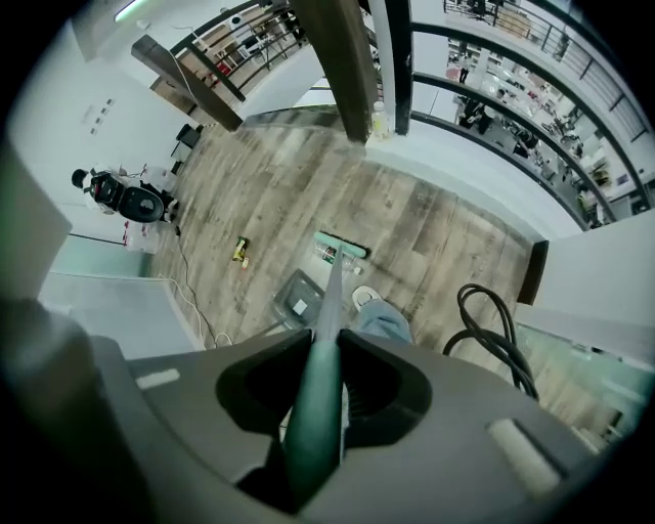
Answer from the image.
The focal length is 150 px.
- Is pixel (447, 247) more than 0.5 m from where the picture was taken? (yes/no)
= yes
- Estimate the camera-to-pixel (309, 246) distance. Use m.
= 0.830
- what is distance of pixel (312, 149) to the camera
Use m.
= 0.903
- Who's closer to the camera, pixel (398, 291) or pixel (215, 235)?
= pixel (398, 291)
